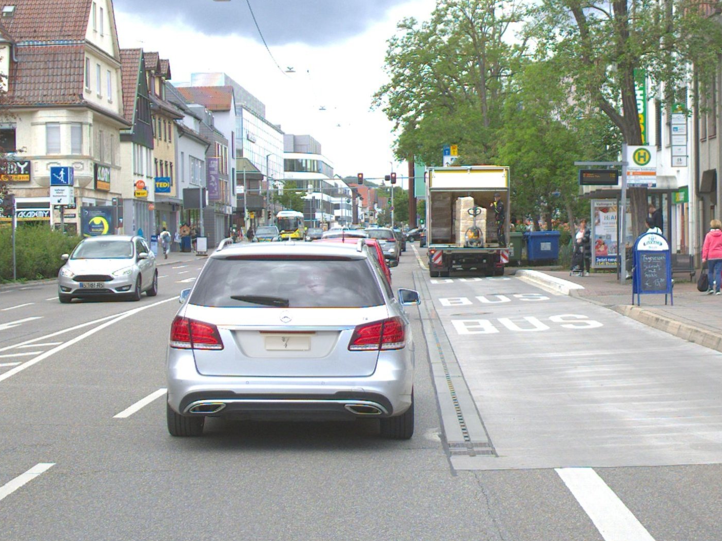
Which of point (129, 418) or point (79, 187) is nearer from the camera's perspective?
point (129, 418)

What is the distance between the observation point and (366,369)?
11.9 m

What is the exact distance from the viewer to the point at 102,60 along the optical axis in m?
79.6

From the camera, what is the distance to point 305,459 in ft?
39.3

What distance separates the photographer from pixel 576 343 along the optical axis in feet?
77.2

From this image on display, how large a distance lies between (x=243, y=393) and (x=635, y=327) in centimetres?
1553

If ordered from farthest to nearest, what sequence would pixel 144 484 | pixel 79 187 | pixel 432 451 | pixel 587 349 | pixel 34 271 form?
1. pixel 79 187
2. pixel 34 271
3. pixel 587 349
4. pixel 432 451
5. pixel 144 484

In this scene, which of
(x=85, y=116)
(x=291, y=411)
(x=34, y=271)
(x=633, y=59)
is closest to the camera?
(x=291, y=411)

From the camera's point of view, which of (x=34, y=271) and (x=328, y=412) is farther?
(x=34, y=271)

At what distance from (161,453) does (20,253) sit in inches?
1694

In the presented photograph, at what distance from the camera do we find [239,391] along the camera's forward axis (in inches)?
463

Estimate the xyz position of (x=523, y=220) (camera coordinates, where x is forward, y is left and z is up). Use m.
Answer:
(60.01, -5.55, 1.69)

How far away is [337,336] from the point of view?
39.1 feet

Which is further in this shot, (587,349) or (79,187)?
(79,187)

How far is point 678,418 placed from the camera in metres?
14.4

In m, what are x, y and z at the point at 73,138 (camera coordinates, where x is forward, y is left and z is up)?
(78.82, 12.87, 5.88)

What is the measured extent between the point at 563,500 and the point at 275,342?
256 cm

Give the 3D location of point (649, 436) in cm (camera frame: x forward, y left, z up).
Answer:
(1340, -220, -126)

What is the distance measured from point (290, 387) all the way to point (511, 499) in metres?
2.08

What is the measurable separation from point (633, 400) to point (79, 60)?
218 ft

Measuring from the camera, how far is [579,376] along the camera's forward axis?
731 inches

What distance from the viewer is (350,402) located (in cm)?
1177

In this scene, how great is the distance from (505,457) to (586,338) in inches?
500
